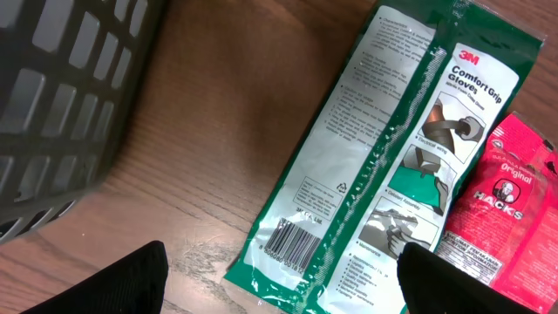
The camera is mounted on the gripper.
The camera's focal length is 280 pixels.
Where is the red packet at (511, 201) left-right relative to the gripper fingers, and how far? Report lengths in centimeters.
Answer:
17.5cm right.
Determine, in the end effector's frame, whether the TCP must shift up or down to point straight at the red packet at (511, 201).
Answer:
Down.
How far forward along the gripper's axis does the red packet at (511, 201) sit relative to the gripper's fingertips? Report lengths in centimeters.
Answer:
10.5cm.
